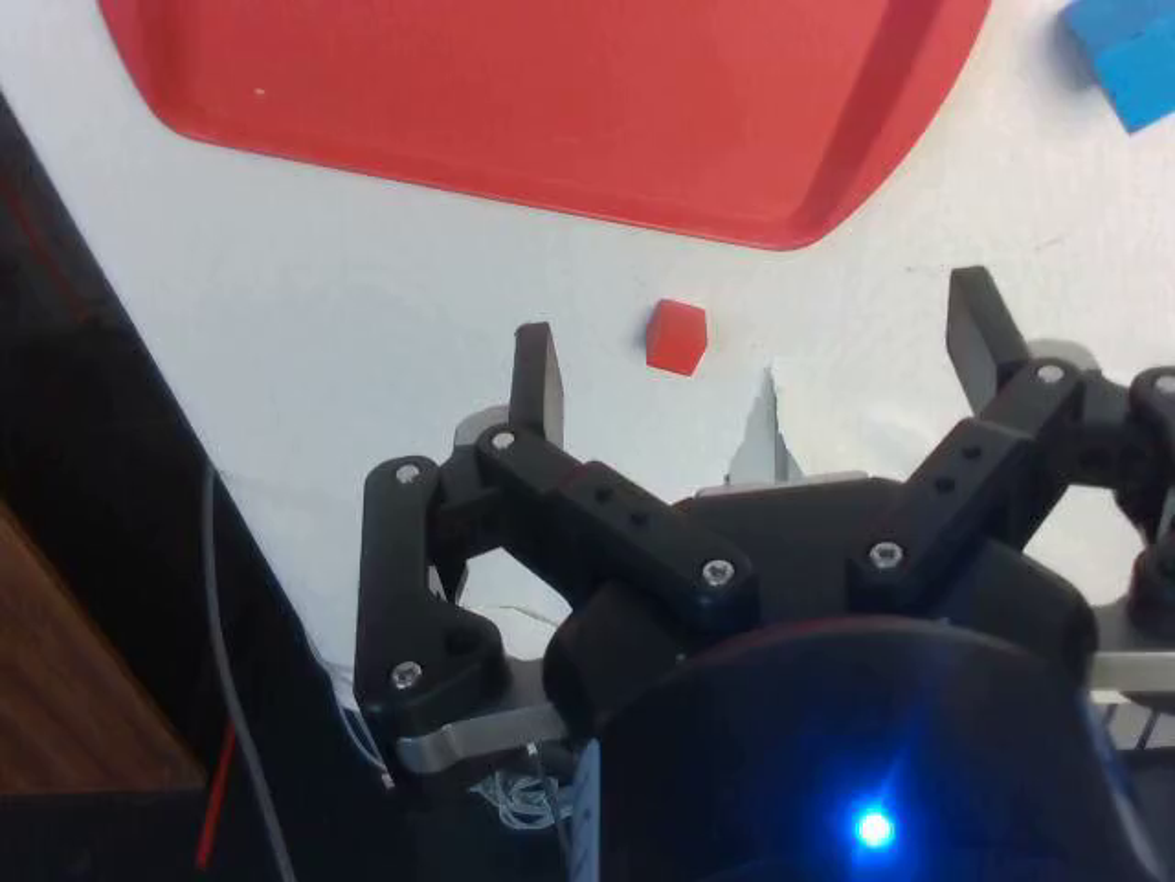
the block at column 674, row 335 grip opening: 3.5 cm
